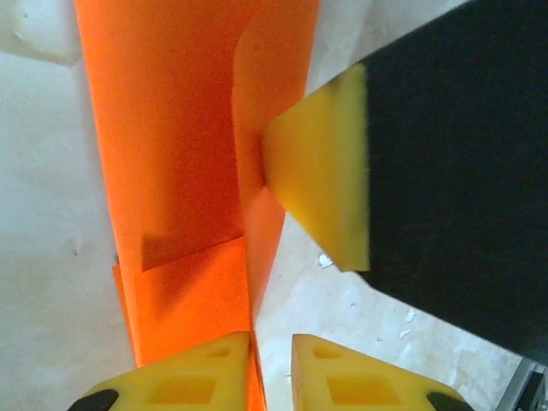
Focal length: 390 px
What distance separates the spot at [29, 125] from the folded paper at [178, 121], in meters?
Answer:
Estimated: 0.034 m.
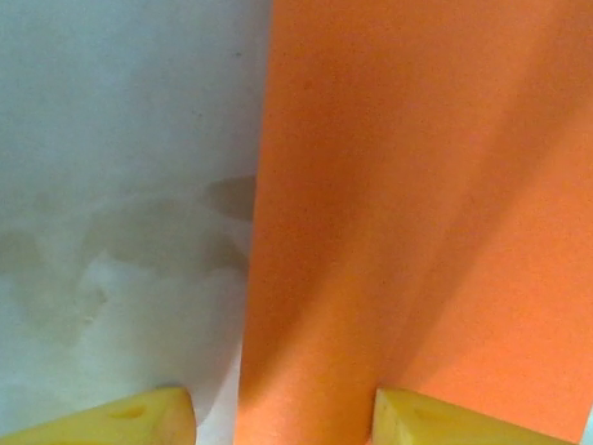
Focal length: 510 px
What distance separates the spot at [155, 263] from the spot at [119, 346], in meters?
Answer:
Estimated: 0.016 m.
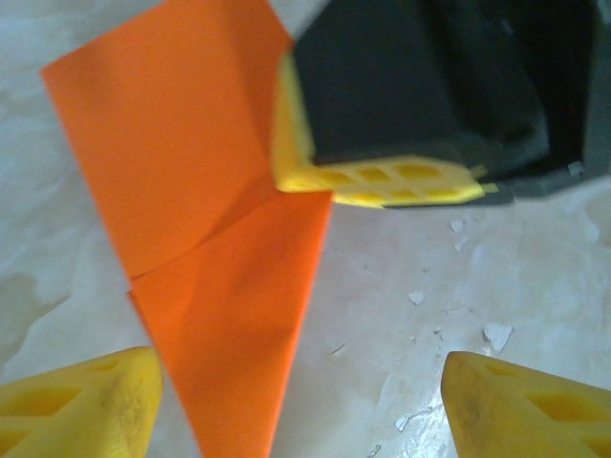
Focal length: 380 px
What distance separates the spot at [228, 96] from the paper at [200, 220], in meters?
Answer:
Estimated: 0.048 m.
